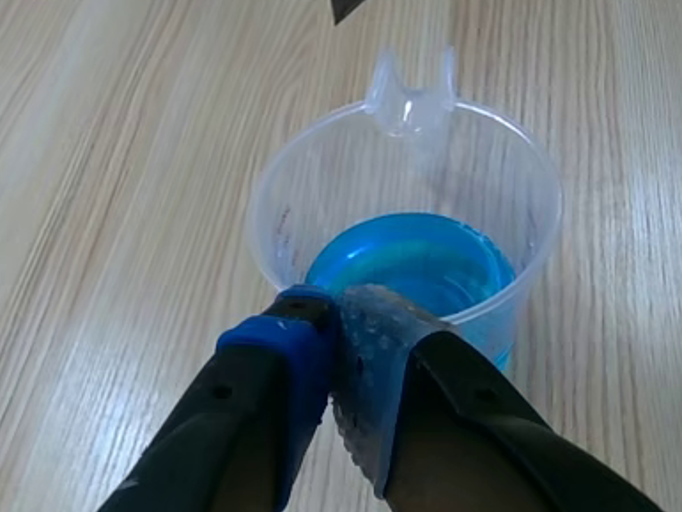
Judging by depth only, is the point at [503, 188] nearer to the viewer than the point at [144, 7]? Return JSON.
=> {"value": true}
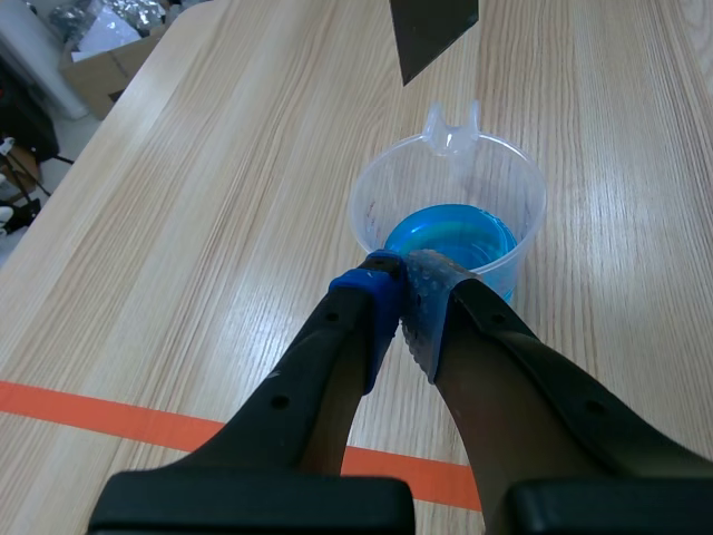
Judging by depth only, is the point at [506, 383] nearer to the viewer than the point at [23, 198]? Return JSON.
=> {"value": true}
